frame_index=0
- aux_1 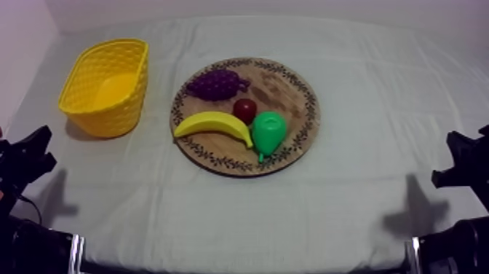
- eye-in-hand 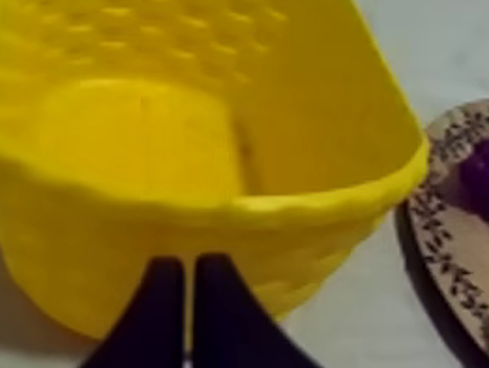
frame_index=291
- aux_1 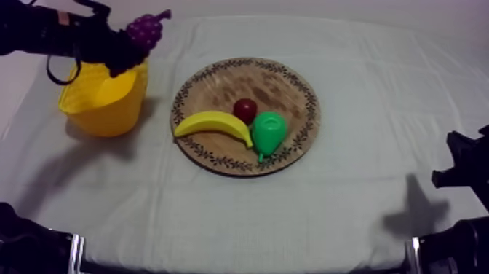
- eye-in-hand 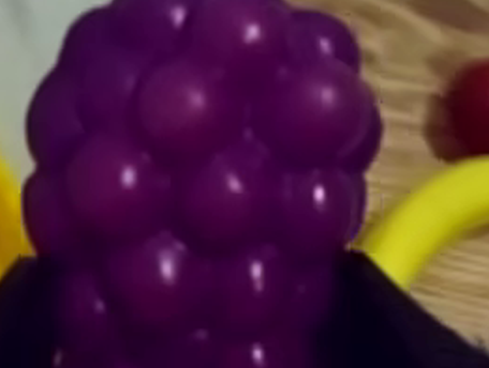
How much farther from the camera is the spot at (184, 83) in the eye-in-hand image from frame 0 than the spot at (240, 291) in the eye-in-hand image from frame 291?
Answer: 0.349 m
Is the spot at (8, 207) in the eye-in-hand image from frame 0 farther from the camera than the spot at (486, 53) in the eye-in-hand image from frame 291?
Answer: no
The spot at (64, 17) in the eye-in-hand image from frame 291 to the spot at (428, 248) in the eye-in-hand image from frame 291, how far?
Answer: about 0.247 m
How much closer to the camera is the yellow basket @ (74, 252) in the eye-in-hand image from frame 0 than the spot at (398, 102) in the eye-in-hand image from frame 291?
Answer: 0.143 m
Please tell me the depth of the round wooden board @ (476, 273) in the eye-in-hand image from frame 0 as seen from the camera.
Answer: about 0.413 m
